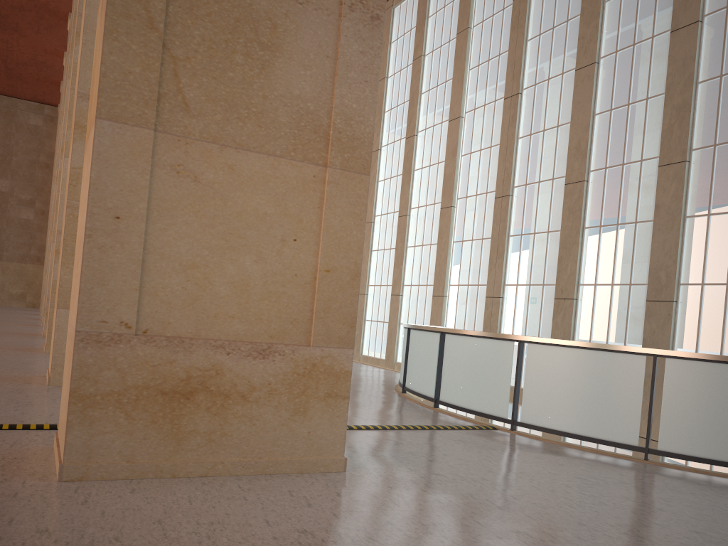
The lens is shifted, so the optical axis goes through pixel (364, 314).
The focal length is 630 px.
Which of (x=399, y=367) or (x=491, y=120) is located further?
(x=399, y=367)

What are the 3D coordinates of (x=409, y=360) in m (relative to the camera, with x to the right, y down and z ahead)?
(1.12, 1.14, 15.61)

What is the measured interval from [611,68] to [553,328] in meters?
7.72

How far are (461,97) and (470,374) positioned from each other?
50.5ft

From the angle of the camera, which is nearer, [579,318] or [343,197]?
[343,197]

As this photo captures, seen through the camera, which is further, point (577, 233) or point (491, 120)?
point (491, 120)

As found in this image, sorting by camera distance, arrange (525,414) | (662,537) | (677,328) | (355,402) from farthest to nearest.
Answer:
(677,328) > (355,402) > (525,414) > (662,537)

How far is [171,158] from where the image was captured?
645cm

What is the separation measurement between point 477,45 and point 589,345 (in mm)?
17426

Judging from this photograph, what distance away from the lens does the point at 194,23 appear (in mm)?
6498

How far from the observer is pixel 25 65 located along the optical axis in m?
44.5

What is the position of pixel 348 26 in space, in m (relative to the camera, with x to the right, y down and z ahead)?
(-0.18, -3.32, 7.26)

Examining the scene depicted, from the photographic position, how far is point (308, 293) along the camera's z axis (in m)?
7.20

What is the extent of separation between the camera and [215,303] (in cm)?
671

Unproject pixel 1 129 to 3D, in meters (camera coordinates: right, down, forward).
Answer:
(-30.04, -15.33, 52.06)

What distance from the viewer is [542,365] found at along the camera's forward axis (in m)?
11.2

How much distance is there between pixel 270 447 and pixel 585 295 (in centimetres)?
1370

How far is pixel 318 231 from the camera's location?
723cm

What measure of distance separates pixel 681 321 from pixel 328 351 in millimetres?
11639

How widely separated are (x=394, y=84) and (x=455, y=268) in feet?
35.9

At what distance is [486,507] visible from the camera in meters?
6.51

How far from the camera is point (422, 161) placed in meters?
26.9

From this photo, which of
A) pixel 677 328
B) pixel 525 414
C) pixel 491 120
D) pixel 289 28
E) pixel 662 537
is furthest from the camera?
pixel 491 120
